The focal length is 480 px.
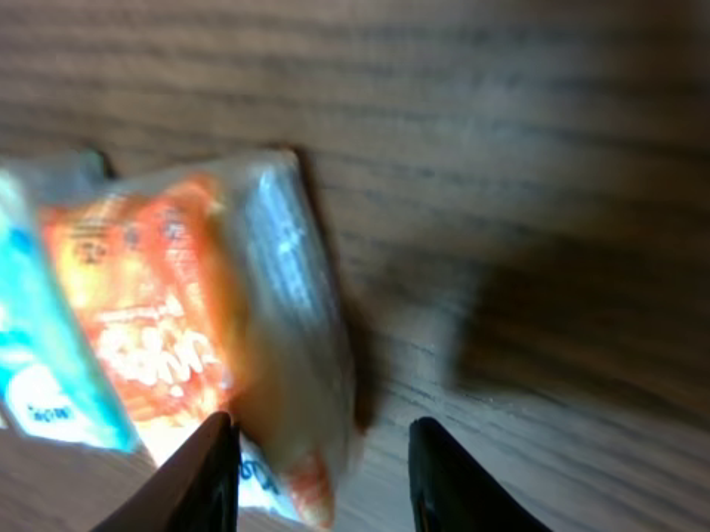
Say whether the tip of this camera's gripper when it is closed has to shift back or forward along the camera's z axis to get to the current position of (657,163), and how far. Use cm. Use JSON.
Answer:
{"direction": "back", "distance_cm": 2.1}

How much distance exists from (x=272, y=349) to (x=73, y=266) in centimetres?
4.2

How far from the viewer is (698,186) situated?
0.240ft

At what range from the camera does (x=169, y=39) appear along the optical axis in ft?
0.32

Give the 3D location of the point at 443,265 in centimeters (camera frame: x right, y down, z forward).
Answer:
(1.7, 0.0, 9.4)

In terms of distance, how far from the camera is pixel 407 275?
0.321ft

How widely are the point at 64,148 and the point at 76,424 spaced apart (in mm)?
73

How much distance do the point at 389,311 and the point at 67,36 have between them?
98mm

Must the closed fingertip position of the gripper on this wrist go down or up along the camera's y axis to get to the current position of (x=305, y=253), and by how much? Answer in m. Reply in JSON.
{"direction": "up", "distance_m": 0.037}

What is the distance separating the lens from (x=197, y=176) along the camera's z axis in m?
0.09

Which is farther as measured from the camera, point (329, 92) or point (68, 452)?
point (68, 452)

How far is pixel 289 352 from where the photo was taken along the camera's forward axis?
92 millimetres

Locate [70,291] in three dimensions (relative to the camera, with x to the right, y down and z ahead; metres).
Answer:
(-0.057, 0.005, 0.093)

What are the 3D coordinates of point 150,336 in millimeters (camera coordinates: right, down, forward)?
(-38, 13, 88)

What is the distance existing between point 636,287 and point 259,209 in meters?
0.07

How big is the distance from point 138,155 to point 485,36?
83mm

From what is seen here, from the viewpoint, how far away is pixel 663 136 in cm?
7.3

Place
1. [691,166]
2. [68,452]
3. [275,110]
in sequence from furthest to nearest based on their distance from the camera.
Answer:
[68,452] > [275,110] > [691,166]

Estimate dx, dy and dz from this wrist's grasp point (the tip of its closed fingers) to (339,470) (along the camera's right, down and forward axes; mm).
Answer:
(1, 10, 10)

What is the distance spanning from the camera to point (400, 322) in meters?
0.10

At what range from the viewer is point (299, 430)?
0.305ft

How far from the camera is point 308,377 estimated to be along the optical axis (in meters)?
0.10

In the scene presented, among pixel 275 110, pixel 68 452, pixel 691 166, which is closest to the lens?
pixel 691 166

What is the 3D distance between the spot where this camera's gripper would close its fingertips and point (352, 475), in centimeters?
3.8

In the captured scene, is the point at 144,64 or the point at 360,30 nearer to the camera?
the point at 360,30

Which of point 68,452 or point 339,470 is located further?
point 68,452
